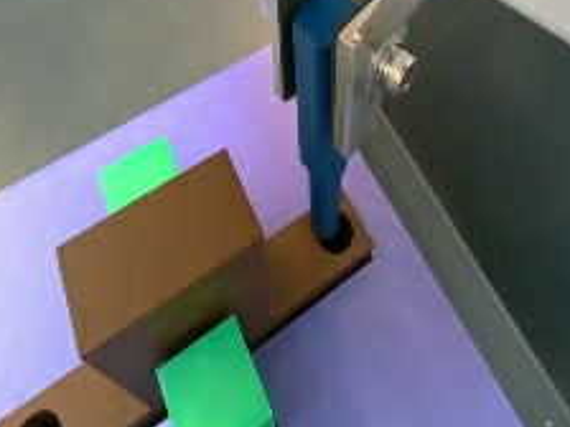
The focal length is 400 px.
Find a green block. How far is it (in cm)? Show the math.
Location: (220, 415)
Edge pixels: (175, 422), (260, 389)
Span in pixels = √((260 − 175)² + (422 − 389)²) = 91 px
Actual span ≈ 2.9 cm
Distance from the camera = focal length × actual span / span in pixels = 400 × 2.9 / 91 = 12.7 cm
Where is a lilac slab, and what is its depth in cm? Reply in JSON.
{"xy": [382, 397], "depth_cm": 18.5}
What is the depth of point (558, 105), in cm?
21.0
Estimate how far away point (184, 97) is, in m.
0.250
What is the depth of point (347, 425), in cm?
18.0
